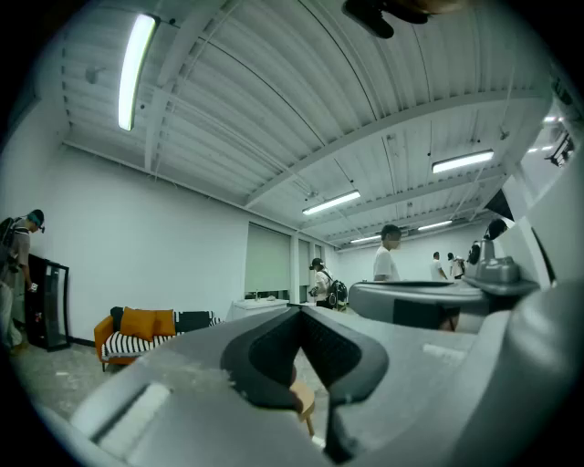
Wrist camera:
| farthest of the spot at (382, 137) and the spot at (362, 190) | the spot at (362, 190) |
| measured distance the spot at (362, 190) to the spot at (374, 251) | 3.35m |
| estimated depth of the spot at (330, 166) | 1.95m |
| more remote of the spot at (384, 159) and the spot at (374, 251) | the spot at (374, 251) |
